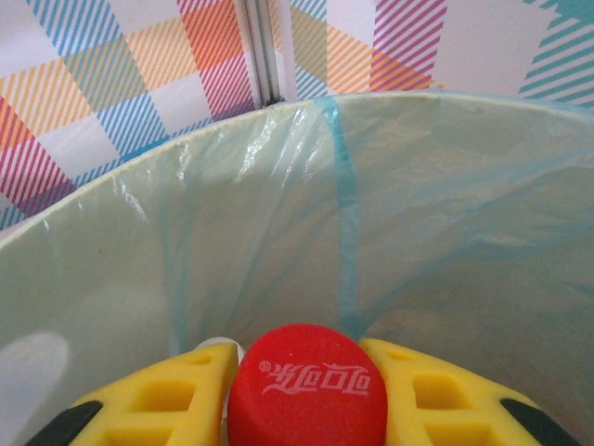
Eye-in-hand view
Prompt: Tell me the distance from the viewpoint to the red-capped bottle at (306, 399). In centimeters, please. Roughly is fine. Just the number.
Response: 7

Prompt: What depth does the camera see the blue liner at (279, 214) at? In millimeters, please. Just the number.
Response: 148

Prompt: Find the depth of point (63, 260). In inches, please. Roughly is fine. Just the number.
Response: 5

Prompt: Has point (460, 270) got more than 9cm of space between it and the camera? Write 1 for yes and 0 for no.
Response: 1

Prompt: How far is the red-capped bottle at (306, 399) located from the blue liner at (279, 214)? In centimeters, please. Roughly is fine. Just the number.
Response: 9

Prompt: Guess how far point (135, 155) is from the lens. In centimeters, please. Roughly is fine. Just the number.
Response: 63

